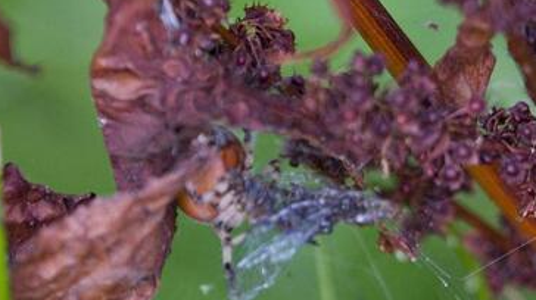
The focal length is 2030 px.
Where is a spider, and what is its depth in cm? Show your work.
Location: (221, 188)
Edges: (224, 128), (227, 278)
Apparent span = √((227 − 224)² + (278 − 128)²) = 150 px
Real span ≈ 1.6 cm
Distance = focal length × real span / apparent span = 2030 × 1.6 / 150 = 21.7 cm
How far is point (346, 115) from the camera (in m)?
0.200
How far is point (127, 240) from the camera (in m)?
0.199
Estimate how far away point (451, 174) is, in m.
0.206
